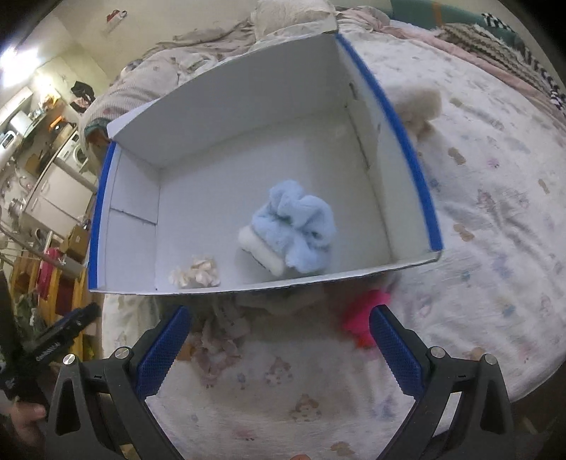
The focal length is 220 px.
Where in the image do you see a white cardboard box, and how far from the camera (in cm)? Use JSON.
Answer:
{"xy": [198, 117], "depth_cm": 23.7}

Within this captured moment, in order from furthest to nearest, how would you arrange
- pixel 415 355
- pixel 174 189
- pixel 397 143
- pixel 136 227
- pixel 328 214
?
1. pixel 174 189
2. pixel 136 227
3. pixel 328 214
4. pixel 397 143
5. pixel 415 355

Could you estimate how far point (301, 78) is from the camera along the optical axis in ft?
0.64

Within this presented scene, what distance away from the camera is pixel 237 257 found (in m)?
0.25

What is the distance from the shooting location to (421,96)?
0.18 metres

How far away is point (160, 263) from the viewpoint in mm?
294

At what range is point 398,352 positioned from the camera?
0.07 m

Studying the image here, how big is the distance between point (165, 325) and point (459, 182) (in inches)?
12.33

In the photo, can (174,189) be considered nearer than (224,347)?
No

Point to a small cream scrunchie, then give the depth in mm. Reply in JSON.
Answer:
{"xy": [196, 274], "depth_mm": 224}

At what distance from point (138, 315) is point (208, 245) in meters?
0.17

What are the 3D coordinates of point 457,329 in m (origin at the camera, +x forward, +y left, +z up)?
(0.146, -0.168, -0.081)

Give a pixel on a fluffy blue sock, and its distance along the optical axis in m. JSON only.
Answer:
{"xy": [295, 226], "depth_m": 0.187}

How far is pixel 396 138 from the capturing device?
0.361ft

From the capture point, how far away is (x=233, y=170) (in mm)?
278

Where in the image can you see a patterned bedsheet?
(495, 219)

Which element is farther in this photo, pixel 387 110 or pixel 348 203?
pixel 348 203

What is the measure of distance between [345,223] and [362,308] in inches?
3.69

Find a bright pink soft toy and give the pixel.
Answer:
(366, 318)

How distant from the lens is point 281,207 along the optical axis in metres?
0.19

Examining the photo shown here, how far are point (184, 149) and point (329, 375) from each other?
0.36 metres

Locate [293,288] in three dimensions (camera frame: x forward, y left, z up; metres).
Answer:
(0.204, -0.011, -0.041)
